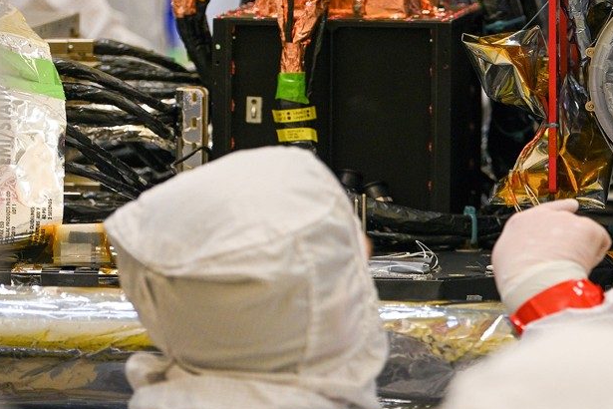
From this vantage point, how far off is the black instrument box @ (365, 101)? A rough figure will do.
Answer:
Roughly 305 cm from the viewpoint.
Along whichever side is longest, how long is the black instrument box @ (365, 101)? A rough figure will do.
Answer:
My estimate is 37 cm.
